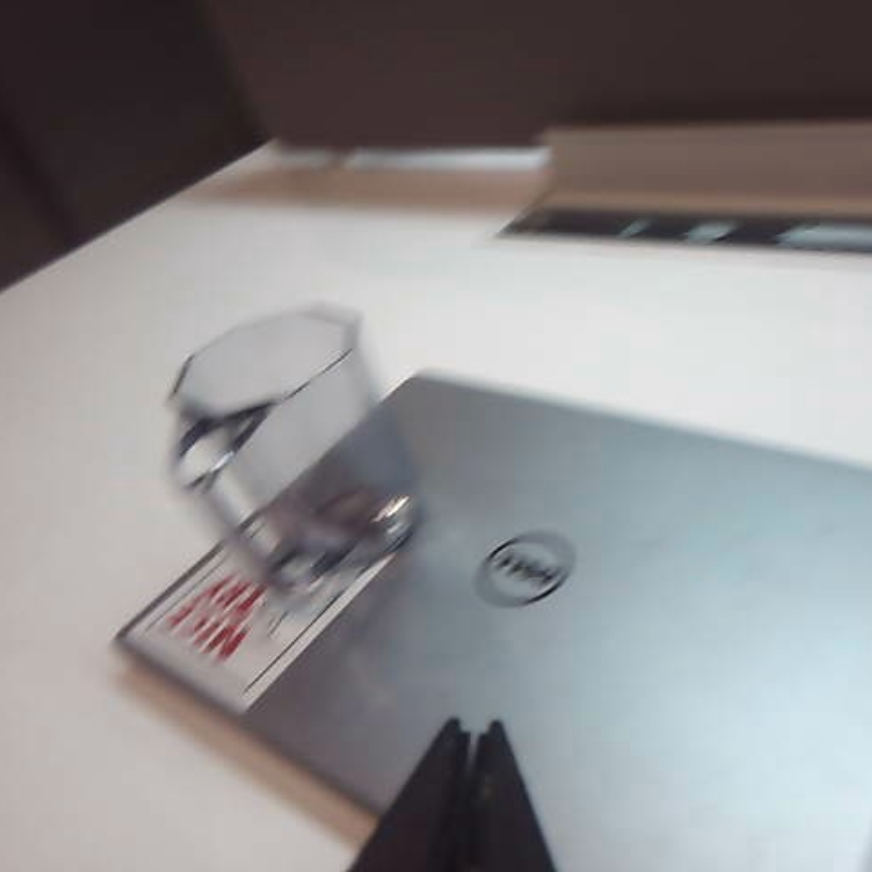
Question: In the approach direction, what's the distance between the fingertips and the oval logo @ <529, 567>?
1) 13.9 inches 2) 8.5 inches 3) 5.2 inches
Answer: 2)

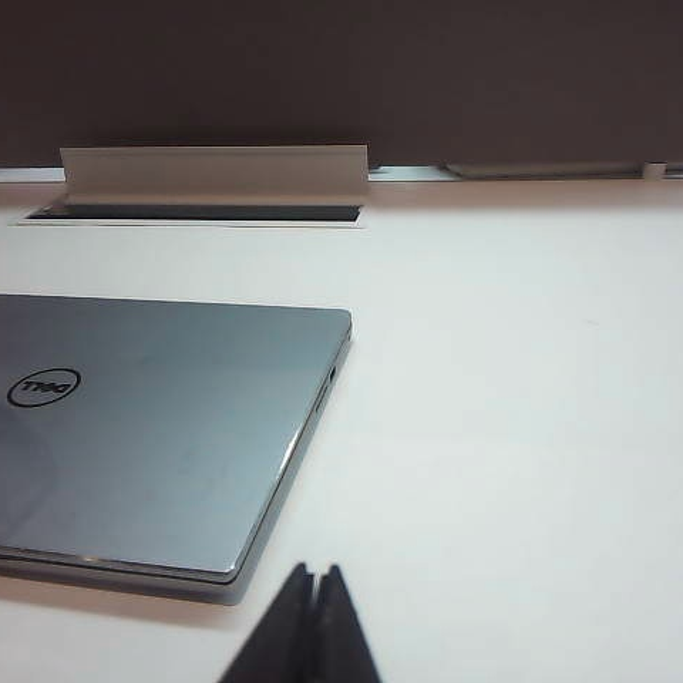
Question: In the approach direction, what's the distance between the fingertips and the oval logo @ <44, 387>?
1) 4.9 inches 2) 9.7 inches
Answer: 2)

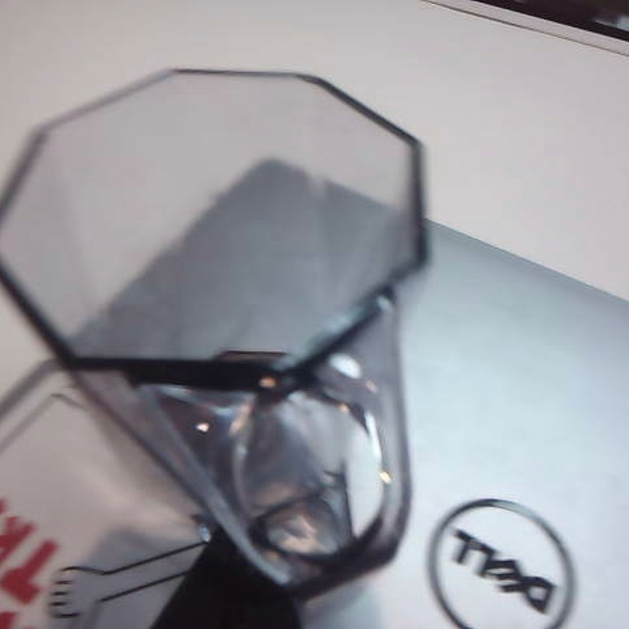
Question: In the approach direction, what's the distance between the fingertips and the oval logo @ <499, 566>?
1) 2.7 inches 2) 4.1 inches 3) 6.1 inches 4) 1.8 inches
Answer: 4)

